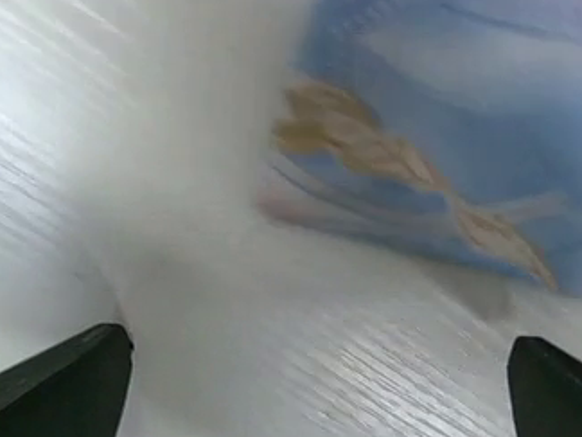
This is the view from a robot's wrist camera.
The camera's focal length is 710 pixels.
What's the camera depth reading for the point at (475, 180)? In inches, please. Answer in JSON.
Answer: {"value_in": 5.6}
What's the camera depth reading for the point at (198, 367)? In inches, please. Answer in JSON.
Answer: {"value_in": 6.1}
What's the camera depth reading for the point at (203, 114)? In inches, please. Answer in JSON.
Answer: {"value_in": 5.4}
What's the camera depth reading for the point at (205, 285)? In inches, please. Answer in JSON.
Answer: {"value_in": 5.9}
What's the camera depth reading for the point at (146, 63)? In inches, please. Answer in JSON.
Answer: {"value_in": 5.3}
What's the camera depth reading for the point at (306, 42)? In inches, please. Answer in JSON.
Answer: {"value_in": 5.3}
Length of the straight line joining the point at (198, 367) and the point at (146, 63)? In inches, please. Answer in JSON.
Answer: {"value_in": 2.6}
